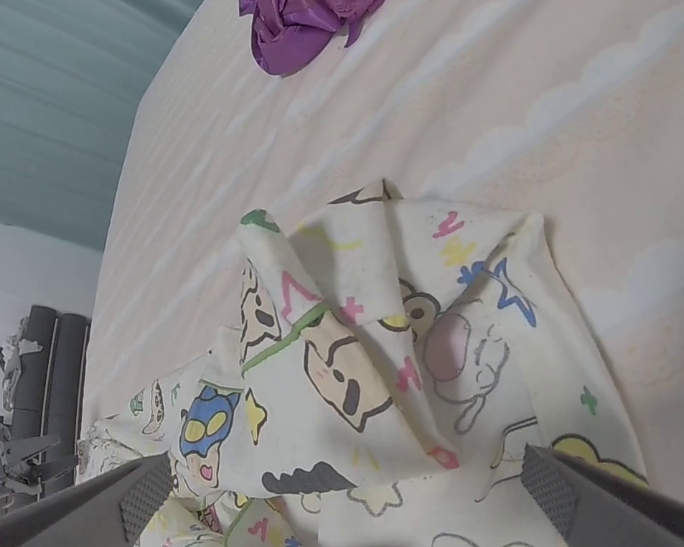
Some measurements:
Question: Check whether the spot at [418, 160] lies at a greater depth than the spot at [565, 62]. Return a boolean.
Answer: true

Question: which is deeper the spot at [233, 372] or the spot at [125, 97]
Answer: the spot at [125, 97]

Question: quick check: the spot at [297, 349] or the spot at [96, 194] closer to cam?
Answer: the spot at [297, 349]

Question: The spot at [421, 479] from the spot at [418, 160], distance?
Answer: 0.137 meters

